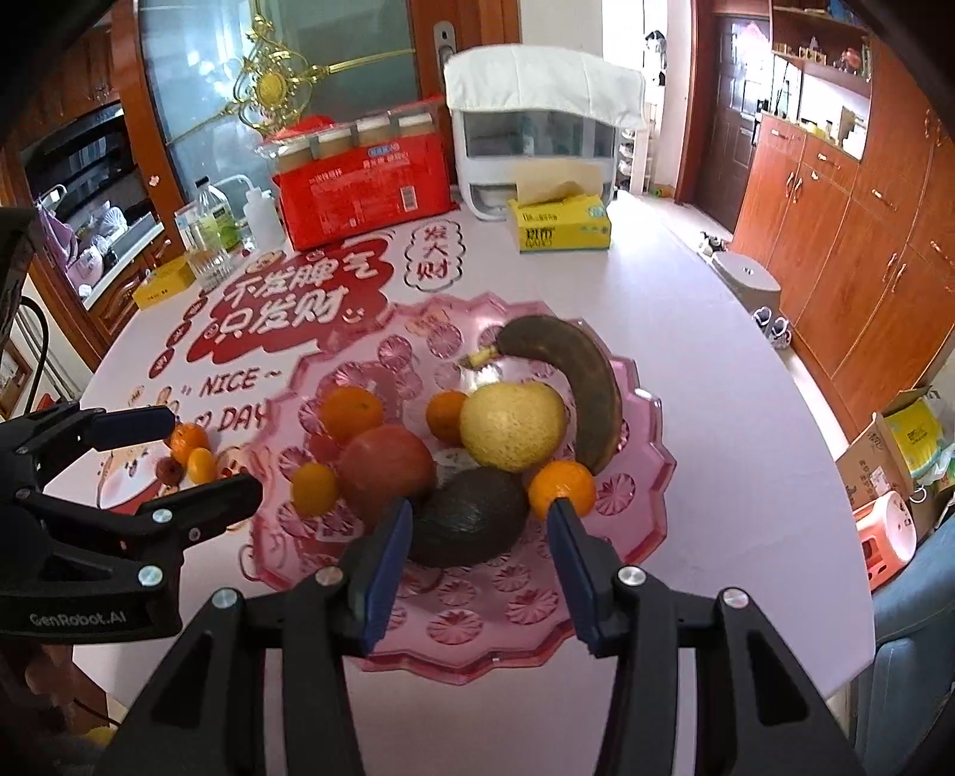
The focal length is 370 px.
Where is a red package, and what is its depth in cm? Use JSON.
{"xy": [396, 181], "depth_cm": 49.8}
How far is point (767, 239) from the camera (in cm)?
132.1
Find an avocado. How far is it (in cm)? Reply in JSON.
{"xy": [472, 518], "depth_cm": 19.7}
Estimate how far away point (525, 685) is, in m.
0.180
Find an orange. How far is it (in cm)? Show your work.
Position in the image: (561, 478)
Edge pixels: (528, 492), (595, 486)
Apparent size = sqrt((595 - 528)^2 + (492 - 486)^2) = 67 px
Real size: about 3.9 cm
Distance from the camera = focal length * real size / apparent size = 370 * 3.9 / 67 = 21.5 cm
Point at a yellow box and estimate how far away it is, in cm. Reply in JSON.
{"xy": [575, 222], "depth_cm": 43.1}
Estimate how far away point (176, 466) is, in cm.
27.8
